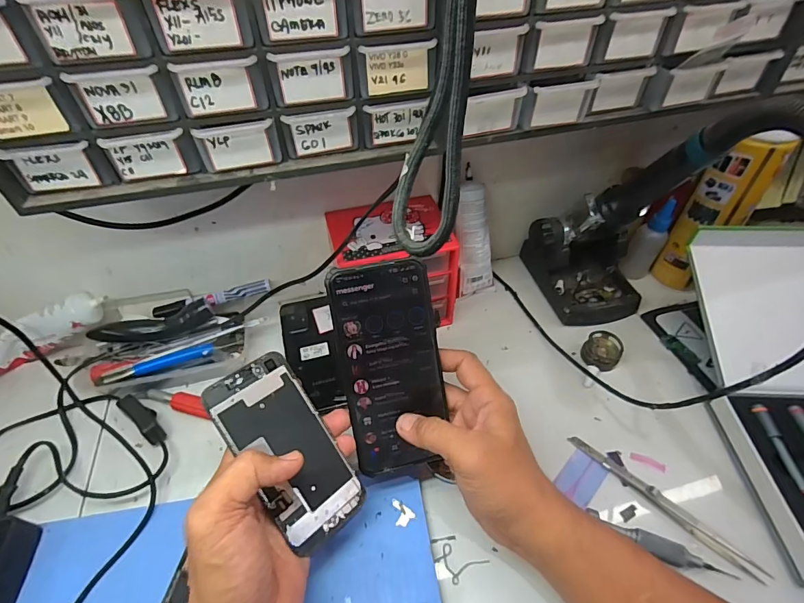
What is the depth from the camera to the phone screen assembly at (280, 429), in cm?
29.9
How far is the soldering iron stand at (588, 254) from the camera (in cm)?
50.5
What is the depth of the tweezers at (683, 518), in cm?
35.5
